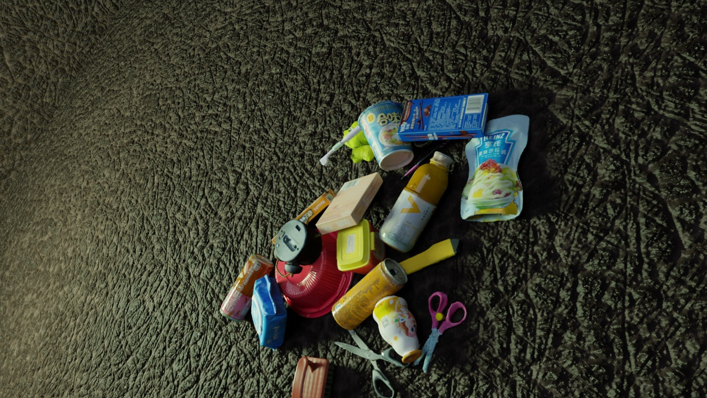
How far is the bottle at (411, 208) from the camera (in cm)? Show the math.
Edge pixels: (445, 154), (391, 247)
True size ≈ 19.3 cm
Apparent size = sqrt((445 - 391)^2 + (247 - 154)^2) = 108 px
Focal length ≈ 510 px
Distance from the camera = focal length * true size / apparent size = 510 * 19.3 / 108 = 91.1 cm
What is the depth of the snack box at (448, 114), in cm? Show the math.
Edge pixels: (400, 119), (486, 115)
True size ≈ 15.8 cm
Apparent size = sqrt((486 - 400)^2 + (119 - 115)^2) = 86 px
Distance from the camera = focal length * true size / apparent size = 510 * 15.8 / 86 = 93.7 cm
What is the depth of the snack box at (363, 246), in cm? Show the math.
Edge pixels: (363, 219), (363, 274)
True size ≈ 10.3 cm
Apparent size = 274 - 219 = 55 px
Distance from the camera = focal length * true size / apparent size = 510 * 10.3 / 55 = 95.5 cm
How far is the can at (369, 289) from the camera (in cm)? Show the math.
Edge pixels: (336, 321), (401, 266)
True size ≈ 15.3 cm
Apparent size = sqrt((401 - 336)^2 + (321 - 266)^2) = 85 px
Distance from the camera = focal length * true size / apparent size = 510 * 15.3 / 85 = 91.8 cm
